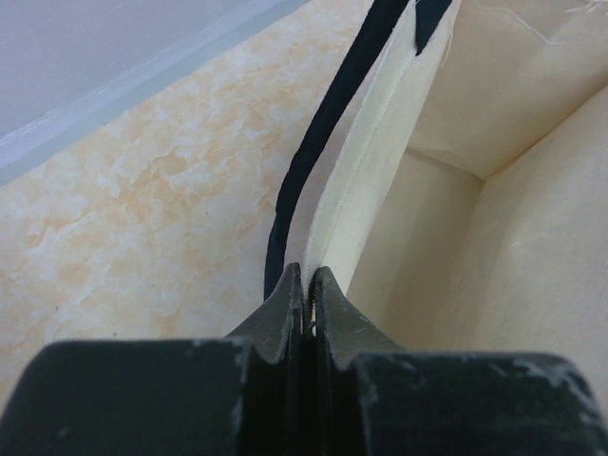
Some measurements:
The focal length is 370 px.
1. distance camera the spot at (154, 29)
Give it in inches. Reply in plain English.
Relative to the camera, the spot at (154, 29) sits at a depth of 15 inches.
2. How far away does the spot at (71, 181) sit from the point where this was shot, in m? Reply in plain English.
From the viewpoint of this photo, the spot at (71, 181) is 0.37 metres away.
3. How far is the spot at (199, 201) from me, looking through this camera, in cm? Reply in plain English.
From where the picture was taken, the spot at (199, 201) is about 37 centimetres away.
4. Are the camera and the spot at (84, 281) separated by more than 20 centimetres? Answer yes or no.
Yes.
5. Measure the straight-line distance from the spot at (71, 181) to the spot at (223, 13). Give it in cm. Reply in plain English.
Straight-line distance, the spot at (71, 181) to the spot at (223, 13): 25 centimetres.
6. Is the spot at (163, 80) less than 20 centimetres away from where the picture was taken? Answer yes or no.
No.
